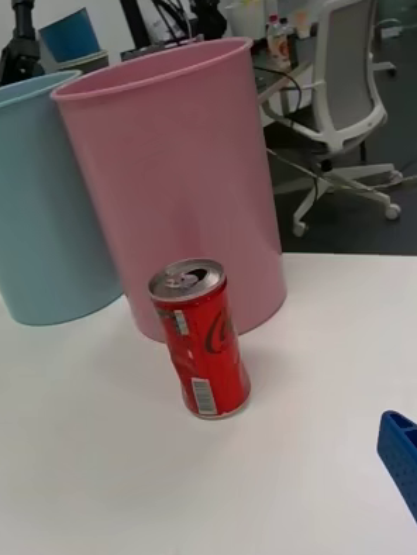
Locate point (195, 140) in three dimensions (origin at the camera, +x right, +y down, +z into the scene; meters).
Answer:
(-0.010, -0.098, 0.393)

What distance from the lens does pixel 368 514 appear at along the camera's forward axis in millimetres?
304

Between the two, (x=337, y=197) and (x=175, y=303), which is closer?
(x=175, y=303)

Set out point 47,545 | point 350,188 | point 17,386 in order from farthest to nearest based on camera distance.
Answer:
point 350,188, point 17,386, point 47,545

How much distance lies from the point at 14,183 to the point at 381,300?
33.5 cm

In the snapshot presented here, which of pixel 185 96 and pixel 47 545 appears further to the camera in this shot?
pixel 185 96

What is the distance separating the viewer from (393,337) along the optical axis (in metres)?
0.433

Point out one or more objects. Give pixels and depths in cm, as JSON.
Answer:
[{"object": "can", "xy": [202, 338], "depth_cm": 35.7}]

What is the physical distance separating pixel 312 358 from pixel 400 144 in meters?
3.244

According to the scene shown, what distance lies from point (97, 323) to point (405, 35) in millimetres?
6927

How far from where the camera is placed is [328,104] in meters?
2.309

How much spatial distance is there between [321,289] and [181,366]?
19.1 centimetres

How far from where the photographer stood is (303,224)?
8.429 ft

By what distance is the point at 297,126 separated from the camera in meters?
2.375

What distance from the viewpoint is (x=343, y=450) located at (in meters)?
0.347

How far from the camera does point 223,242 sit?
1.435ft

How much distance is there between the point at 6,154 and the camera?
0.470 meters

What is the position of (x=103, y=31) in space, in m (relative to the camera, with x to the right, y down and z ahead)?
(-0.452, -1.060, 2.345)
